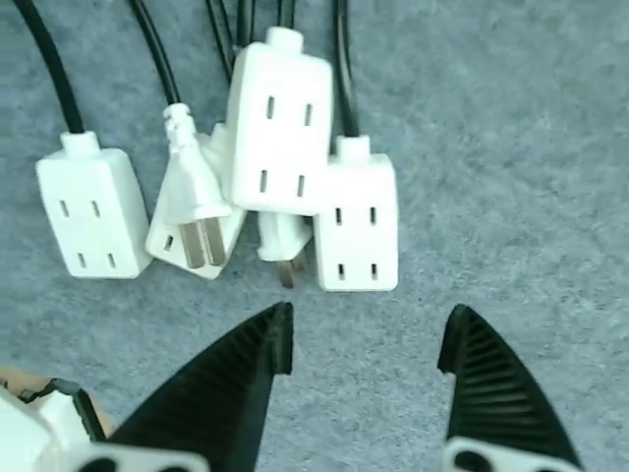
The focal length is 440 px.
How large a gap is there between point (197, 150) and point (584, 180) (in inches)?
5.56

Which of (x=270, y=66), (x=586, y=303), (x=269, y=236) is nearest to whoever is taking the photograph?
(x=270, y=66)

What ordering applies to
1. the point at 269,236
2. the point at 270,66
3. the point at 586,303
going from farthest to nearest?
the point at 586,303 → the point at 269,236 → the point at 270,66

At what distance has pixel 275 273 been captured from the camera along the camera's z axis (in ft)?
0.640

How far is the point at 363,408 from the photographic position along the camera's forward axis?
0.226 meters

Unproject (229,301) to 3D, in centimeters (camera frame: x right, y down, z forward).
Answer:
(-4.5, 3.0, 20.2)

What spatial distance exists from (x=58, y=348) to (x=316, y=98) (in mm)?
182

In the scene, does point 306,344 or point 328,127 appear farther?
point 306,344

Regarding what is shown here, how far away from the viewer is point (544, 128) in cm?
16.1

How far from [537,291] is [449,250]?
43mm

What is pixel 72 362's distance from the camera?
0.224 m

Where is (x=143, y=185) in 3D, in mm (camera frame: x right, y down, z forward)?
(-75, -21, 181)

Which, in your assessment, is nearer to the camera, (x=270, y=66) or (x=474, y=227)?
(x=270, y=66)

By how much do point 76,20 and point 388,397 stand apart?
0.681 ft

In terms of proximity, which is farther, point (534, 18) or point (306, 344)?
point (306, 344)

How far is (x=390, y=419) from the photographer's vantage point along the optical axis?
22.9cm

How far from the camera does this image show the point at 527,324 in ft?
0.645

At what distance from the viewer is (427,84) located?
0.157 meters

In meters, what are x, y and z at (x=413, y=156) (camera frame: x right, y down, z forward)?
(0.033, -0.030, 0.168)

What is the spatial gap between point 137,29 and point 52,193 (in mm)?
66

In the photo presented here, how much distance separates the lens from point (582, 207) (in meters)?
0.172

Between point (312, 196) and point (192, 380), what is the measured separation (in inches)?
2.74

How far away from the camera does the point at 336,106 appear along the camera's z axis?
0.524 ft
